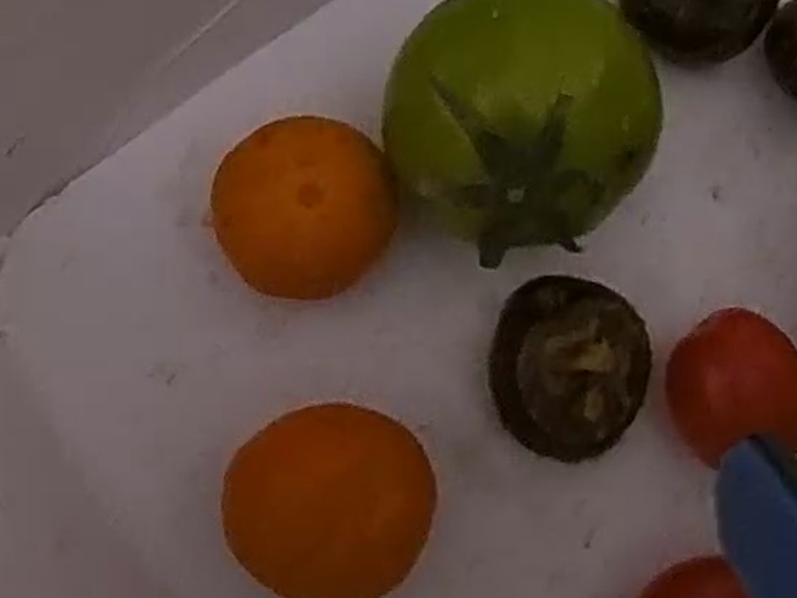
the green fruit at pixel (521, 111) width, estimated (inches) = 2.2
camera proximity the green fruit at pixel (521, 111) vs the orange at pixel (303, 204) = green fruit
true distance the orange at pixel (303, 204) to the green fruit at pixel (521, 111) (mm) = 55
